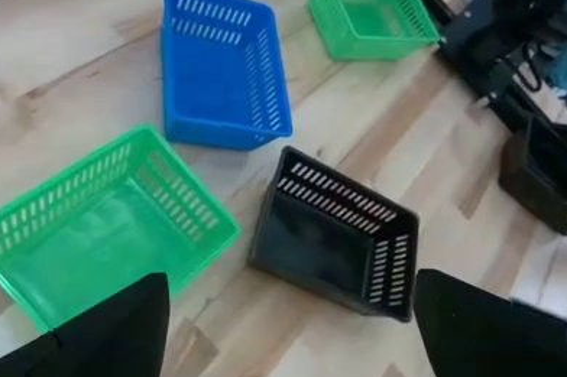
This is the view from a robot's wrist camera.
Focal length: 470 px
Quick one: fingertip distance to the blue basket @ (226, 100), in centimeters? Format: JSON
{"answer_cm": 39.4}

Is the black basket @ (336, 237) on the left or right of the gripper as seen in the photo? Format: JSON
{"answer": "right"}

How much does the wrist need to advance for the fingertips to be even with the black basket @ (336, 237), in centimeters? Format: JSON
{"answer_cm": 34.3}

